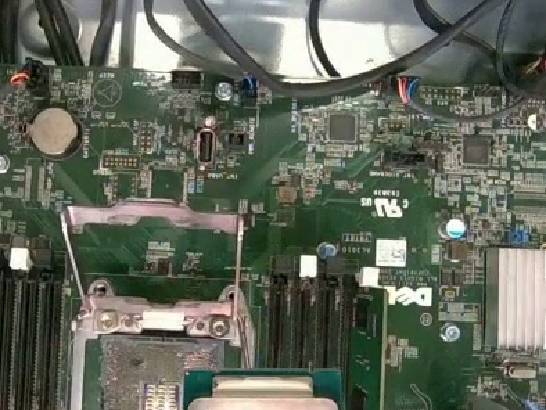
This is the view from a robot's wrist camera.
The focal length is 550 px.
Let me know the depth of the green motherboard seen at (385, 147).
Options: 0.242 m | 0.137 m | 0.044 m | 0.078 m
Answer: 0.242 m
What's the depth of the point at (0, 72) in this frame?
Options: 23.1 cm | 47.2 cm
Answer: 23.1 cm
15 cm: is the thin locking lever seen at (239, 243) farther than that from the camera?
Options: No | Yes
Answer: Yes
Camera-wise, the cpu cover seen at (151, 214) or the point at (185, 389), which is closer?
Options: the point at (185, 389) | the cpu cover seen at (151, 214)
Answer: the point at (185, 389)
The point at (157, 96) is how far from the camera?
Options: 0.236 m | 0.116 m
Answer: 0.236 m
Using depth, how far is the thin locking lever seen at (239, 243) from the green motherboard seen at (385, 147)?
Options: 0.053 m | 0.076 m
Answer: 0.076 m
